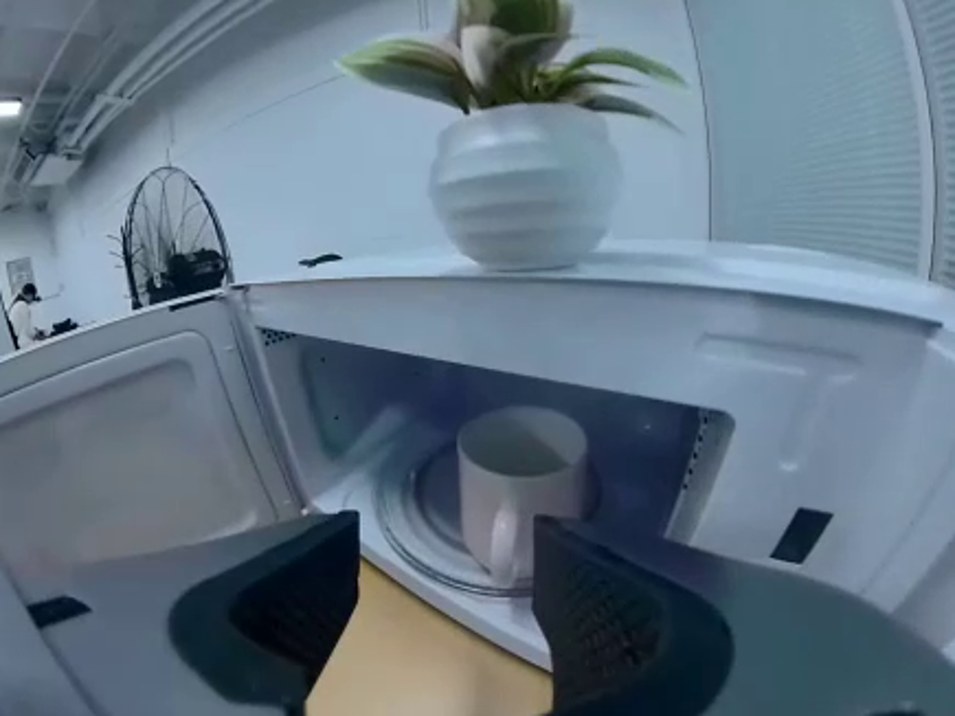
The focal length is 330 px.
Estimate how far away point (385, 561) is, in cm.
23.4
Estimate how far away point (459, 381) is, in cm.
44.8
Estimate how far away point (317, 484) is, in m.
0.292
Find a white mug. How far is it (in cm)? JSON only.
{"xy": [508, 495], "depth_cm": 17.0}
